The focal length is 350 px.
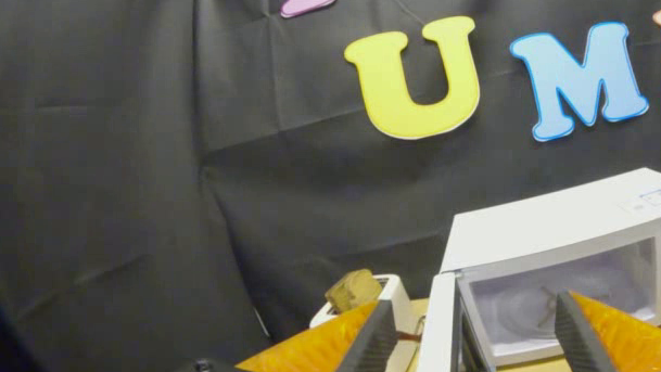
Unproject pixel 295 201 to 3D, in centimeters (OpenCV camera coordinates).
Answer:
(-9.3, 4.5, 91.3)

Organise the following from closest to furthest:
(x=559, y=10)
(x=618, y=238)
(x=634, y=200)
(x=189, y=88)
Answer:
(x=618, y=238) → (x=634, y=200) → (x=559, y=10) → (x=189, y=88)

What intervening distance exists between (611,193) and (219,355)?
1.01 metres

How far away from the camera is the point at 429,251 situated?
2.731ft

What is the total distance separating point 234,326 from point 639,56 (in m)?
1.41

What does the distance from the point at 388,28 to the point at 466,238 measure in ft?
2.17

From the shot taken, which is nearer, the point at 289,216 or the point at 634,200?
the point at 634,200

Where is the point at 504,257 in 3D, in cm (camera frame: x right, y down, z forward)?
(21.8, 11.3, 40.6)

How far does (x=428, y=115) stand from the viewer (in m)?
0.81

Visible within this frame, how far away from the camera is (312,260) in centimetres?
92.4

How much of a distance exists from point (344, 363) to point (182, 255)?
2.733 feet

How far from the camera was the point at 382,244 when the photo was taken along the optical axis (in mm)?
865

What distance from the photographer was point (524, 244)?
0.42 meters

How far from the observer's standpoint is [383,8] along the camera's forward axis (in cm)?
84.5

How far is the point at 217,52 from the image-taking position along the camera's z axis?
37.92 inches

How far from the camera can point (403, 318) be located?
630 mm

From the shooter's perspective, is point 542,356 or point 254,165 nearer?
point 542,356

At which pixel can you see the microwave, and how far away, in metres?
(600, 240), 0.343 metres
